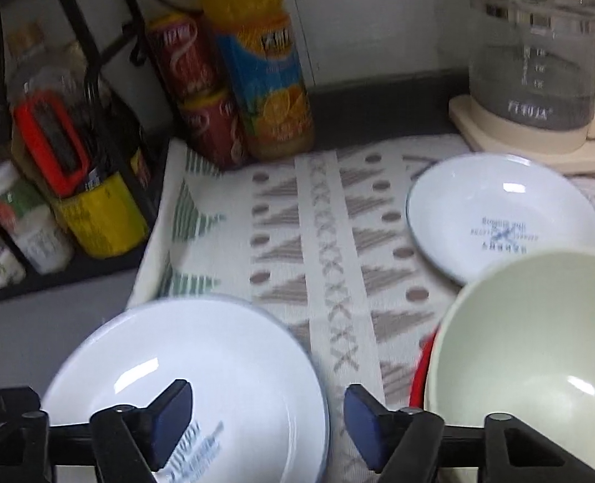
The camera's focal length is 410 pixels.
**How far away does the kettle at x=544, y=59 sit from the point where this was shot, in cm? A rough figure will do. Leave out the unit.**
31

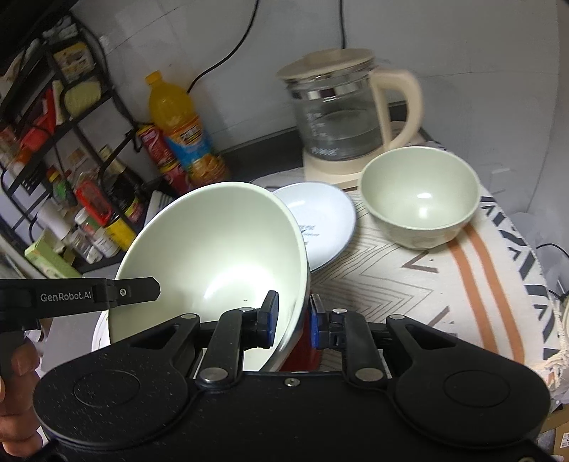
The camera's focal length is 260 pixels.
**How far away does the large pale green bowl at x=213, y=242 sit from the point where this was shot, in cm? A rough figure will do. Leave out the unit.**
20

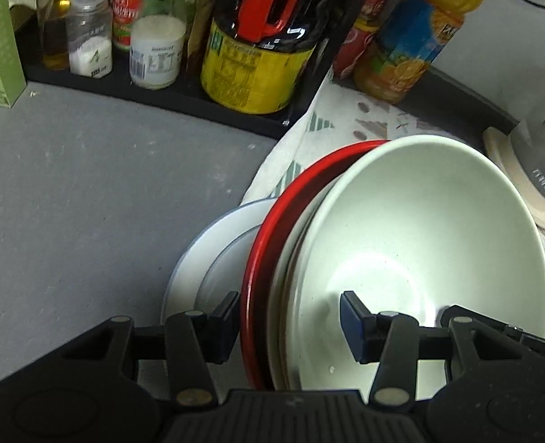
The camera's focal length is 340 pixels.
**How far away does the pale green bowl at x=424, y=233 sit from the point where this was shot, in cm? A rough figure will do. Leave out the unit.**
18

